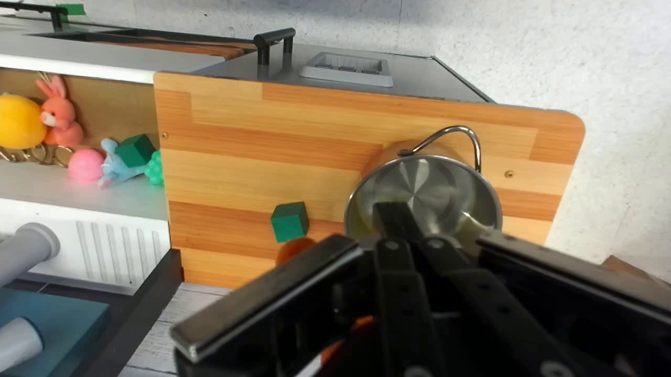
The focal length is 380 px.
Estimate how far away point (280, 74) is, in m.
0.395
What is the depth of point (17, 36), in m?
0.453
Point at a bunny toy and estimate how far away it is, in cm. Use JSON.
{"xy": [64, 134], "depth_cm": 46.8}
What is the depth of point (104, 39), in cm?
49.8
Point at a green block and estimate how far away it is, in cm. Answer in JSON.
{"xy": [290, 220], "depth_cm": 36.9}
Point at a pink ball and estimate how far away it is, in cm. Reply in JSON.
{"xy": [85, 166], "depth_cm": 47.4}
